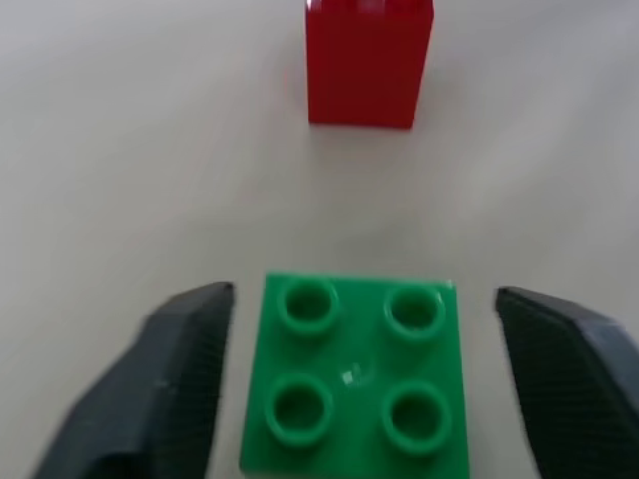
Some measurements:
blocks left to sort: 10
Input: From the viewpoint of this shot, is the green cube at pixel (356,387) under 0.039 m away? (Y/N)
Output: N.
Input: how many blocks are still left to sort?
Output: there are 10 blocks left to sort.
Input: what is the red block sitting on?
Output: a pale, plain surface
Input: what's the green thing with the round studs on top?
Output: it's a toy building brick.
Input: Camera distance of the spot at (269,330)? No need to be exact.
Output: 0.09 m.
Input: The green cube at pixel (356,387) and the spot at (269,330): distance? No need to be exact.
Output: 0.02 m.
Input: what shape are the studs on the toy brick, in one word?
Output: round
